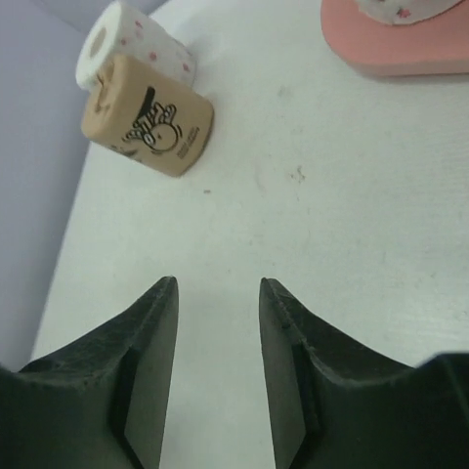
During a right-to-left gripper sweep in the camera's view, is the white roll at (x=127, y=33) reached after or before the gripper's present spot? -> after
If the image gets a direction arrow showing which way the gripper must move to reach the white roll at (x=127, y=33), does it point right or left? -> left
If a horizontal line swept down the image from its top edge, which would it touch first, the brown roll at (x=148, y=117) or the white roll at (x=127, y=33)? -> the white roll
